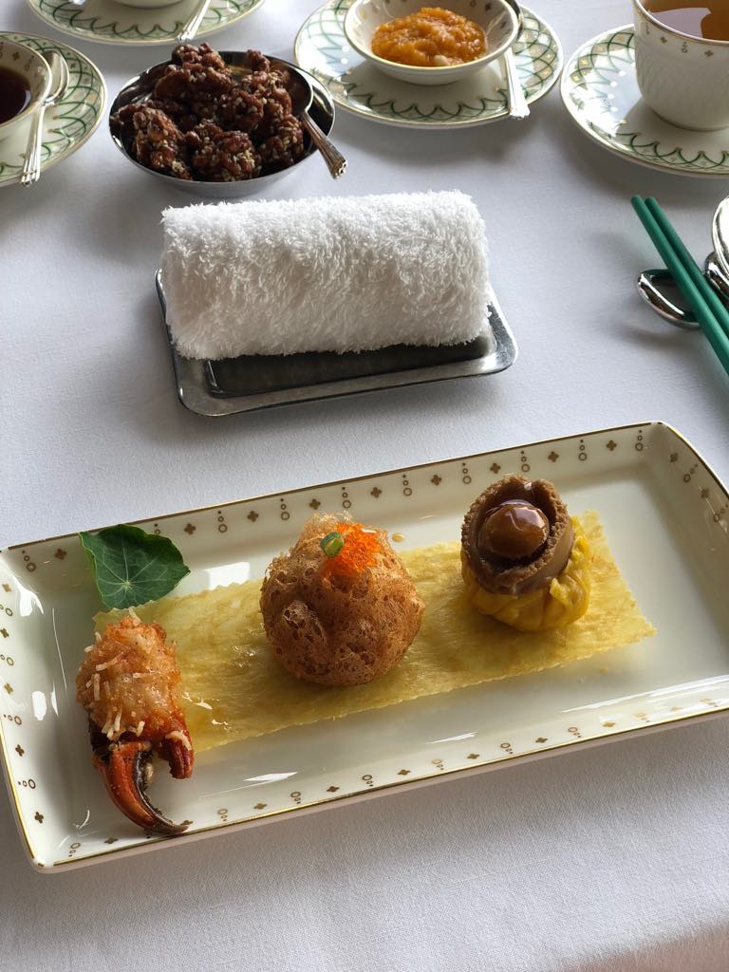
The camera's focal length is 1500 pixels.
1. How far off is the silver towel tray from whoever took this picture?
66 cm
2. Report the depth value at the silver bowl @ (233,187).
71 cm
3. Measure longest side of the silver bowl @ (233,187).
11 cm
